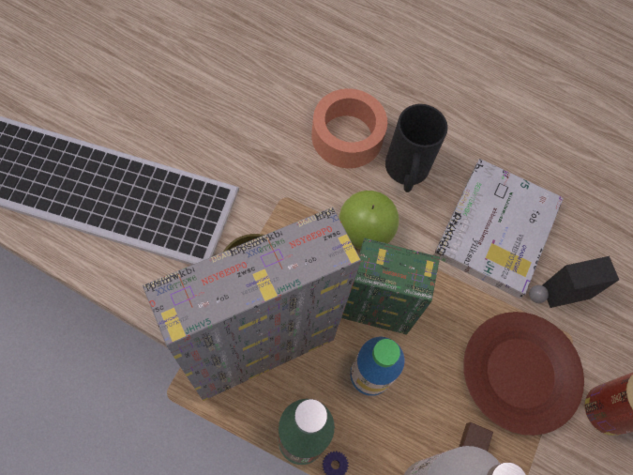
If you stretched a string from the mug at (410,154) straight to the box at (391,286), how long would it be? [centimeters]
approximately 23.2 centimetres

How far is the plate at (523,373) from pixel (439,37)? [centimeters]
approximately 56.6 centimetres

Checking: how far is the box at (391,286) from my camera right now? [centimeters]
approximately 74.8 centimetres

